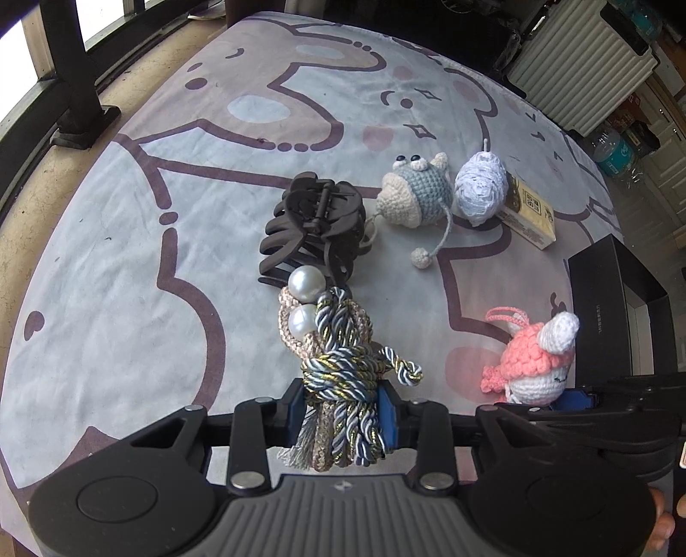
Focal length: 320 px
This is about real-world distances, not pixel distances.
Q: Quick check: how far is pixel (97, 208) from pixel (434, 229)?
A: That's roughly 29 centimetres.
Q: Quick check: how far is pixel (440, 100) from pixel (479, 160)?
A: That's roughly 15 centimetres.
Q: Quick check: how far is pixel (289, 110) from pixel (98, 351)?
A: That's roughly 27 centimetres.
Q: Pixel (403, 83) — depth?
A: The depth is 33 centimetres.
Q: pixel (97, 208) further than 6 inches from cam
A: Yes.
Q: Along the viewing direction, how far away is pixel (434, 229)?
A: About 25 centimetres from the camera.
